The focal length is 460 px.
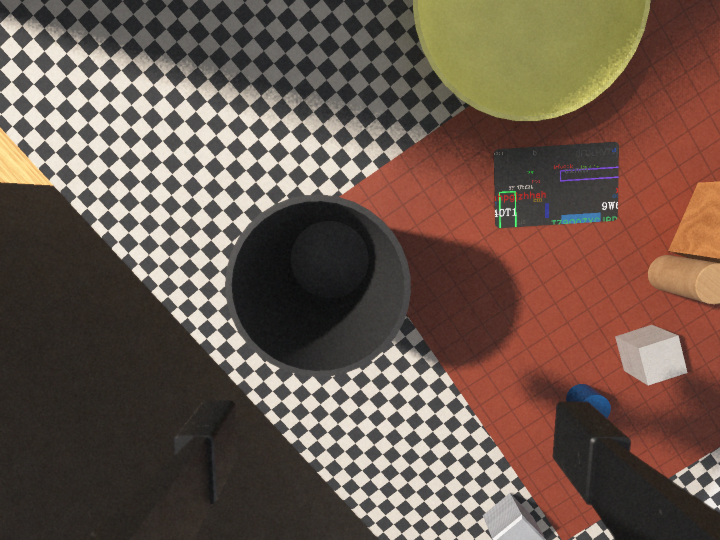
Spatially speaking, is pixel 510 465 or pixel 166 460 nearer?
pixel 510 465

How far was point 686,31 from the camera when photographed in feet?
0.997

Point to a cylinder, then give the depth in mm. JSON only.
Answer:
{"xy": [686, 278], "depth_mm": 289}

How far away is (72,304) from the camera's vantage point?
1.980 ft

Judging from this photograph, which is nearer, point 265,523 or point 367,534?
point 265,523

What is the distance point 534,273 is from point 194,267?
241 mm

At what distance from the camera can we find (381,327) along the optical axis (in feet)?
0.756

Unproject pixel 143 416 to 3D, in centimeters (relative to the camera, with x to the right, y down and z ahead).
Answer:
(-27.0, 18.3, 57.0)

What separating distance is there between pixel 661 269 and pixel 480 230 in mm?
125

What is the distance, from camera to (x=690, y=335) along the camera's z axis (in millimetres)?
334

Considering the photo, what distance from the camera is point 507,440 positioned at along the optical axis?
344 millimetres

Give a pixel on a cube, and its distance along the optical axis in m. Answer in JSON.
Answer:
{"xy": [651, 354], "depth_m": 0.307}

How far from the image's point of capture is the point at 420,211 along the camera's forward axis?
1.044ft

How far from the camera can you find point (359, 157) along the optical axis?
1.026 feet

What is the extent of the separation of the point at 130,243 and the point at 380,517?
27.5 cm

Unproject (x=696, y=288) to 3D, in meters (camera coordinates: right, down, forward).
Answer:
(0.207, 0.011, 0.281)

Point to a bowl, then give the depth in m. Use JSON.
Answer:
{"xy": [529, 51], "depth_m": 0.300}

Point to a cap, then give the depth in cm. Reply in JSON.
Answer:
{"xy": [590, 396], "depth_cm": 31.8}

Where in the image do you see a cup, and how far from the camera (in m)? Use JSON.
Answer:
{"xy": [318, 285], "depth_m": 0.320}

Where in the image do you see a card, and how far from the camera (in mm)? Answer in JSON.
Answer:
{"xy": [556, 184], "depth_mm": 316}

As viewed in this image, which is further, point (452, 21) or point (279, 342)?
point (452, 21)

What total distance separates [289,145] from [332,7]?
0.093 metres

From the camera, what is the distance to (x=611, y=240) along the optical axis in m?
0.323
